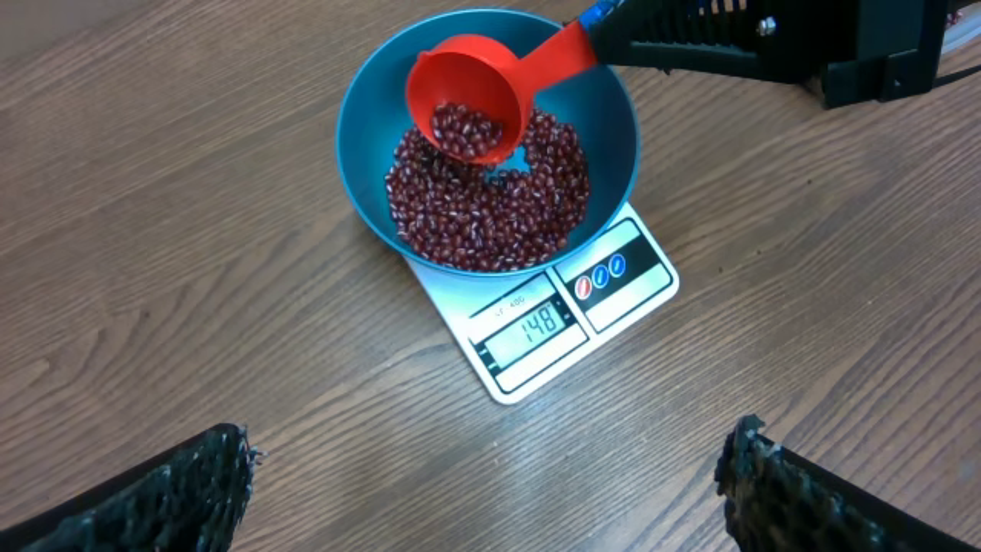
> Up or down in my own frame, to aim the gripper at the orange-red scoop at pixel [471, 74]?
Up.
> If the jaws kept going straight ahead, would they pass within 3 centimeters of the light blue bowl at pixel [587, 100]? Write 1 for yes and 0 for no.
0
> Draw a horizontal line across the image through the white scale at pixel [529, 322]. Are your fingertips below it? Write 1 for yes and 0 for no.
1.
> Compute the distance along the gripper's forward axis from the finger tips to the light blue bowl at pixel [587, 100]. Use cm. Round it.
26 centimeters.
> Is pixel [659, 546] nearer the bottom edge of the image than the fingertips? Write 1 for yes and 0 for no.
1.
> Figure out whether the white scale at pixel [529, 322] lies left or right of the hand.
Right.
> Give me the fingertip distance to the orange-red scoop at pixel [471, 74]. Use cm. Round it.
19 centimeters.
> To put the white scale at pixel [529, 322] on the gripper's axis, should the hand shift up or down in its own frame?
Down.
